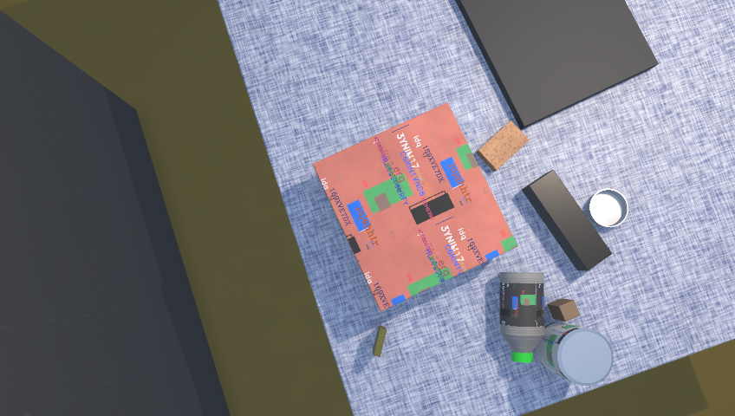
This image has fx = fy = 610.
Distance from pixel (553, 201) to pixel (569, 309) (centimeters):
15.5 cm
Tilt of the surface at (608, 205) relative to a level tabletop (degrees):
0°
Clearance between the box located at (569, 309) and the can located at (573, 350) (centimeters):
0.5 cm
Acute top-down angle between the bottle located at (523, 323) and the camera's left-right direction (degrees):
89°
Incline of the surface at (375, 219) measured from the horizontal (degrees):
0°
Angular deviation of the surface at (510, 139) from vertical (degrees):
90°
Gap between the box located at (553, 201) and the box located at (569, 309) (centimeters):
4.8 cm
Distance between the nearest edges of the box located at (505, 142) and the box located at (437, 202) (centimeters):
2.9 cm
